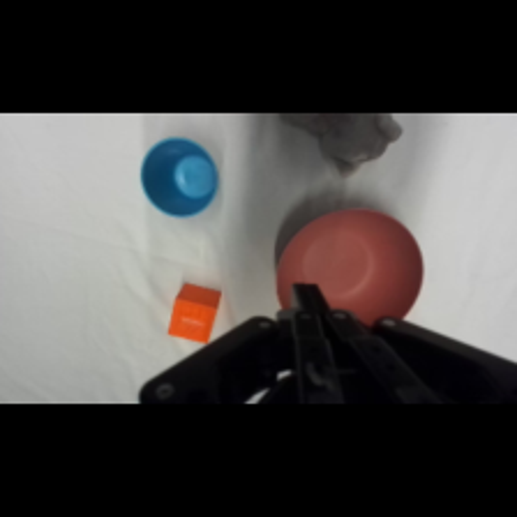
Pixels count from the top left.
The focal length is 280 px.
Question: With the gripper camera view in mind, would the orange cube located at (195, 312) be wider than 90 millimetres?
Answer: no

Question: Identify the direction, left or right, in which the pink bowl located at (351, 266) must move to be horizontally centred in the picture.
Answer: left

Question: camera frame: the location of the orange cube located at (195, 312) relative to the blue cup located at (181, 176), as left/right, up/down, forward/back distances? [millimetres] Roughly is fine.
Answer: right 17, then down 175, then forward 4

